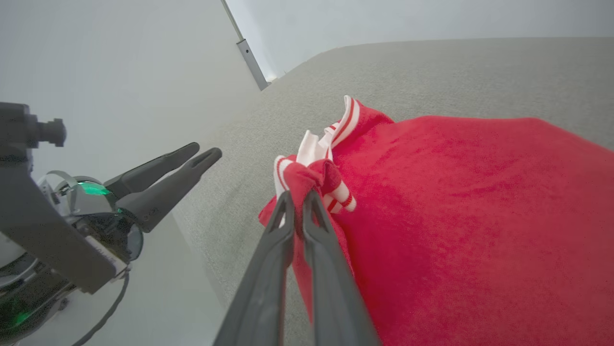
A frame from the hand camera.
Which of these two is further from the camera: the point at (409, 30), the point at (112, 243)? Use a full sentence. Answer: As for the point at (409, 30) and the point at (112, 243), the farther away is the point at (409, 30).
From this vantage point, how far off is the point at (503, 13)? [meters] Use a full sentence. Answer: The distance from the camera to the point at (503, 13) is 0.415 metres.
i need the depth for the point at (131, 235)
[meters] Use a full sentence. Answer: In this image, the depth of the point at (131, 235) is roughly 0.158 metres.
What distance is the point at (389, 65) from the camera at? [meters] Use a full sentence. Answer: The distance from the camera to the point at (389, 65) is 0.351 metres.
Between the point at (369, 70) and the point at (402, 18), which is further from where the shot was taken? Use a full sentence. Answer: Between the point at (402, 18) and the point at (369, 70), the object deeper in the scene is the point at (402, 18).
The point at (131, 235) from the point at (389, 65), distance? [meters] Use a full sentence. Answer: The distance from the point at (131, 235) to the point at (389, 65) is 0.379 metres.
